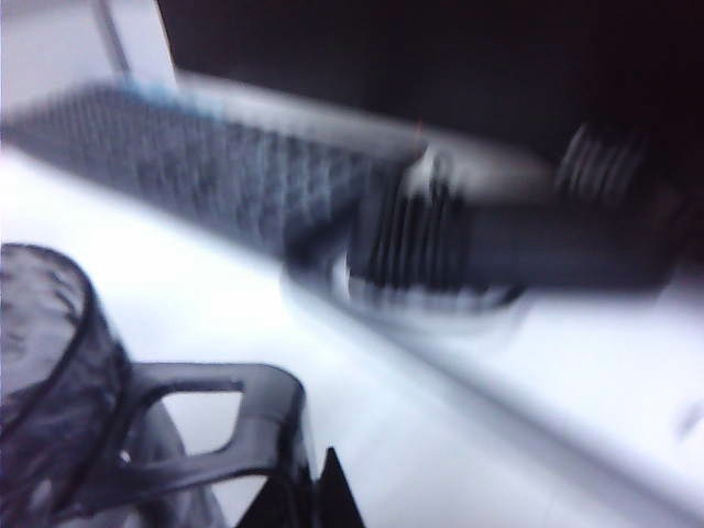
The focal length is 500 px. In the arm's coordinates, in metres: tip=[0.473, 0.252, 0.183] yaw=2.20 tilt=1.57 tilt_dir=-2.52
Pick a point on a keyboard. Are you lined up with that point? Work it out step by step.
Keyboard: pixel (262, 187)
Where the gripper would land if it went straight down: (311, 457)
Offset right in the image ≈ -0.058 m
Offset up in the image ≈ 0.225 m
Image right, in the arm's axes = (cos(yaw), sin(yaw)) = (cos(2.20), sin(2.20)) = (-0.589, 0.808)
Image up, in the arm's axes = (-sin(yaw), cos(yaw)) = (-0.808, -0.589)
Move = offset right × image right + offset up × image up = -0.058 × (-0.589, 0.808) + 0.225 × (-0.808, -0.589) = (-0.148, -0.179) m
Goal = tip + move = (0.473, 0.252) + (-0.148, -0.179) = (0.325, 0.073) m
Distance to move = √((-0.148)² + (-0.179)²) = 0.232 m
Lined up (within 0.02 m)? 0.232 ≥ 0.02, so no
